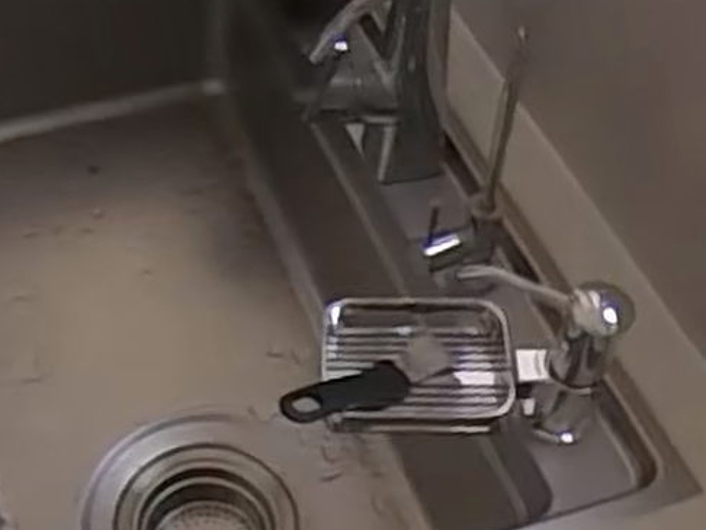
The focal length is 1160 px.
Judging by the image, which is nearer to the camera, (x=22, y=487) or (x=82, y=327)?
(x=22, y=487)

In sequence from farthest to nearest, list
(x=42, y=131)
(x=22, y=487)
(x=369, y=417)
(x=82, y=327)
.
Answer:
(x=42, y=131), (x=82, y=327), (x=22, y=487), (x=369, y=417)

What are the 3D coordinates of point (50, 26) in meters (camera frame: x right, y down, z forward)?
(-0.281, -0.221, 1.071)

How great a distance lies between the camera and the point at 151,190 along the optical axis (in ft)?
3.628

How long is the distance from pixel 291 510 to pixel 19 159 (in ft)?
1.438

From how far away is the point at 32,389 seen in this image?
37.49 inches

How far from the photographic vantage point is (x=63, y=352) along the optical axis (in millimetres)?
983

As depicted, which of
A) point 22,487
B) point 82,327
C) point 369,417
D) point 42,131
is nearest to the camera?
point 369,417

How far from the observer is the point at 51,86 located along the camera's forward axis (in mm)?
1114

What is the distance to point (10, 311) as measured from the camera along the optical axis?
39.20 inches

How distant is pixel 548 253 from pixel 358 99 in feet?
0.562

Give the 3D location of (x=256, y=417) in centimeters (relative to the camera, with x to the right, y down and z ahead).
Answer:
(-8.1, 12.8, 97.0)

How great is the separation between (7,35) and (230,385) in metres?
0.387

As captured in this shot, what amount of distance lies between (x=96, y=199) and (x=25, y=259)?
94 millimetres

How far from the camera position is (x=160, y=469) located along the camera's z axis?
92.6cm

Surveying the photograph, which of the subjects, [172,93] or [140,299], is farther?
[172,93]

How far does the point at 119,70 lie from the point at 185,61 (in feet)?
0.211

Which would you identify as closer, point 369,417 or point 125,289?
point 369,417

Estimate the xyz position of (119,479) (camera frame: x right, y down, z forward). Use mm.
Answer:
(-186, 171, 907)

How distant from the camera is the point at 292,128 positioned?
1.144m

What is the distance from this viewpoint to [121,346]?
0.994m

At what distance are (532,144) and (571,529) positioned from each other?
272 mm

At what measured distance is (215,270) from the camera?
106.8cm
